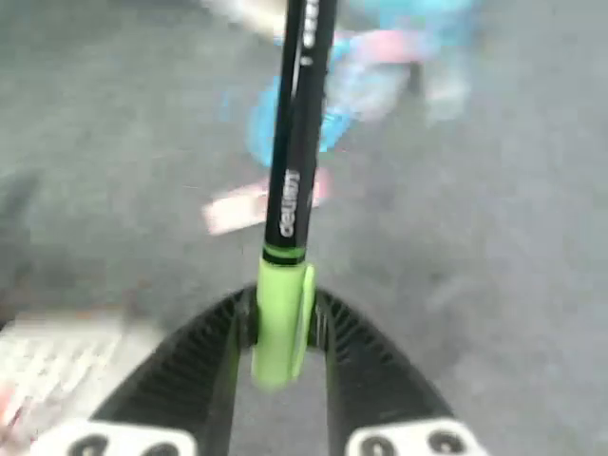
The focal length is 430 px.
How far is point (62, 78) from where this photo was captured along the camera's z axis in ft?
0.649

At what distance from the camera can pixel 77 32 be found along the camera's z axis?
0.196 m

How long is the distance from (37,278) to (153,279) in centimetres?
5.4

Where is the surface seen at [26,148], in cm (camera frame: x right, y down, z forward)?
(-13.3, -3.7, 19.9)

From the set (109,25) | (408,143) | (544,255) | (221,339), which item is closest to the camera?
(221,339)

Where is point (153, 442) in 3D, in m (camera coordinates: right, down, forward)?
(-0.027, 0.036, 0.072)

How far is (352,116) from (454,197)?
3.12 inches

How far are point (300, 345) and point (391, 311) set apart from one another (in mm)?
142

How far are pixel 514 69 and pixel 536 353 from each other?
0.185 meters

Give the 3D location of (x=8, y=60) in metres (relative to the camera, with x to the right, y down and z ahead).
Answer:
(-0.137, -0.076, 0.191)

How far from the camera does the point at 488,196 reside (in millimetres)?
261

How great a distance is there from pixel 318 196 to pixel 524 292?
0.153 meters

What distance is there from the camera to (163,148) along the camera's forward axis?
213 mm

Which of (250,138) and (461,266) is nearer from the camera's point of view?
(250,138)

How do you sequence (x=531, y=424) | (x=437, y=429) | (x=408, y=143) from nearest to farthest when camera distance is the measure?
1. (x=437, y=429)
2. (x=408, y=143)
3. (x=531, y=424)

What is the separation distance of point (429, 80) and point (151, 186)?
0.161 meters

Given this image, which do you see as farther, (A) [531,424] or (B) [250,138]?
(A) [531,424]

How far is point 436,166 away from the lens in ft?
0.820

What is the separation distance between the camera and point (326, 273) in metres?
0.245

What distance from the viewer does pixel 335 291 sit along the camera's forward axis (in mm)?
249

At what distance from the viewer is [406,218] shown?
25.1 cm

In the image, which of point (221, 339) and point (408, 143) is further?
point (408, 143)

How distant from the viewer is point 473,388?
28.4cm
